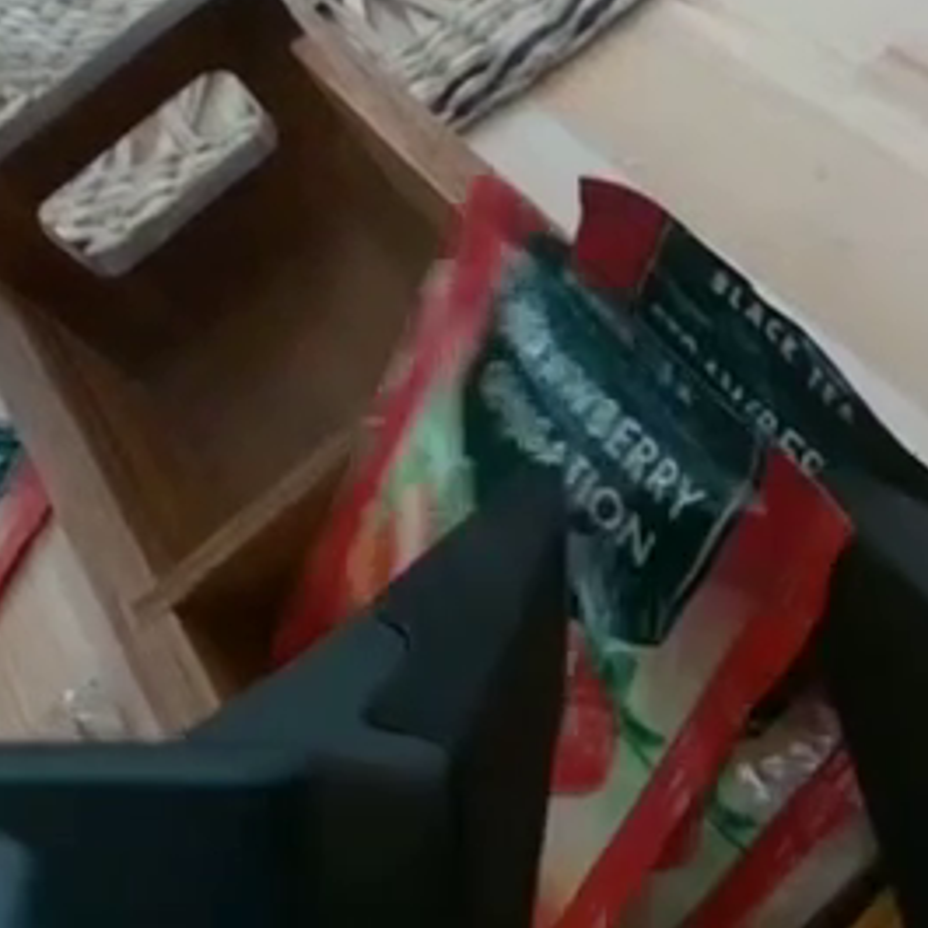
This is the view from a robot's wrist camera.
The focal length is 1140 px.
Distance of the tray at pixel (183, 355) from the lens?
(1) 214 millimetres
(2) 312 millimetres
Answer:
(1)
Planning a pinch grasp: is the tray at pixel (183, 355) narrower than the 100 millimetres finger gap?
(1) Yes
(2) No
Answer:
(1)
